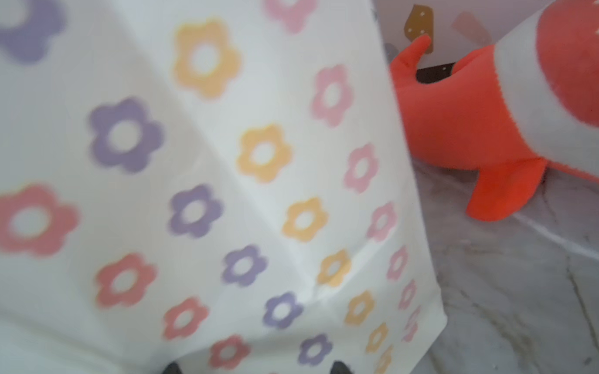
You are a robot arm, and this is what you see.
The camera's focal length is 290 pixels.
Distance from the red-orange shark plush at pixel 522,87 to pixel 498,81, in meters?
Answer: 0.013 meters
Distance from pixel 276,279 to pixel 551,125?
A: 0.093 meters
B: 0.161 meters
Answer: B
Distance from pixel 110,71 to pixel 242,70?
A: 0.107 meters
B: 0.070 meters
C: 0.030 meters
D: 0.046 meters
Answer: C
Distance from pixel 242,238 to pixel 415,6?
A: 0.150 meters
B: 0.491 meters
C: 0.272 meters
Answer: C
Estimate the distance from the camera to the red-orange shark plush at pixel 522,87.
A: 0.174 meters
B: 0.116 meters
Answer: A
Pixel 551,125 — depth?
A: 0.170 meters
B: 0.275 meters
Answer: A
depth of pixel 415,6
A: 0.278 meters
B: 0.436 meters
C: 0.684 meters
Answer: A
